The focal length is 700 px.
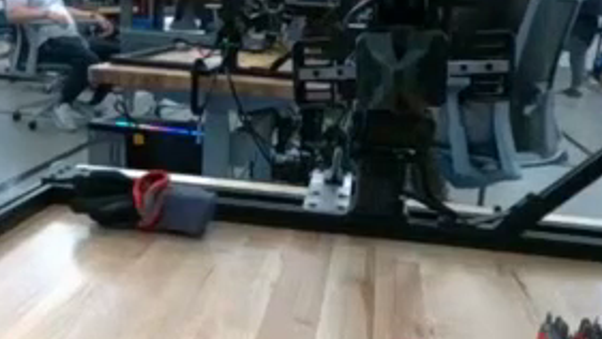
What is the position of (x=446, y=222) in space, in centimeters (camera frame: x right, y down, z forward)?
(16.1, 5.9, 76.0)

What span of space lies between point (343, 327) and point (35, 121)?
15.255 ft

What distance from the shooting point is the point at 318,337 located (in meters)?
0.512

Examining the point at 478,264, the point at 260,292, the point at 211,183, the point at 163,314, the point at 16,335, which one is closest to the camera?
the point at 16,335

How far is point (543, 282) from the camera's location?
659mm

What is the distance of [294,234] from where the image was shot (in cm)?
74.3

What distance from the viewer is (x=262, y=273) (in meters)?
0.626

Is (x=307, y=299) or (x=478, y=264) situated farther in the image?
(x=478, y=264)

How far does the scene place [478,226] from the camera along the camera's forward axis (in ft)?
2.445

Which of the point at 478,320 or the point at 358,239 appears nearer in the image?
the point at 478,320

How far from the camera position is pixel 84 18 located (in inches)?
204.18

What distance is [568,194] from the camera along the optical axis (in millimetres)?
722

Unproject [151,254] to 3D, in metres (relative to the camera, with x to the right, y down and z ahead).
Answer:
(-0.141, 0.081, 0.656)

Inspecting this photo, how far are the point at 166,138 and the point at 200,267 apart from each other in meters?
1.924

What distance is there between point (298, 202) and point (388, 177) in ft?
0.390

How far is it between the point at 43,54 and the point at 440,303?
5.006 m

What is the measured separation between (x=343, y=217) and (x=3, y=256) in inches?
13.46

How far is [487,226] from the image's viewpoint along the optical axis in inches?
29.30

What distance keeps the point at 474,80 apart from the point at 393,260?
0.200 m

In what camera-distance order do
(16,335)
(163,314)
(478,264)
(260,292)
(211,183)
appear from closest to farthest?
(16,335), (163,314), (260,292), (478,264), (211,183)

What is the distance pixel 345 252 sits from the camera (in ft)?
2.301

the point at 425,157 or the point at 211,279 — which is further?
the point at 425,157

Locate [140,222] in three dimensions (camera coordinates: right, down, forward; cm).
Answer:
(-16.3, 5.5, 71.3)
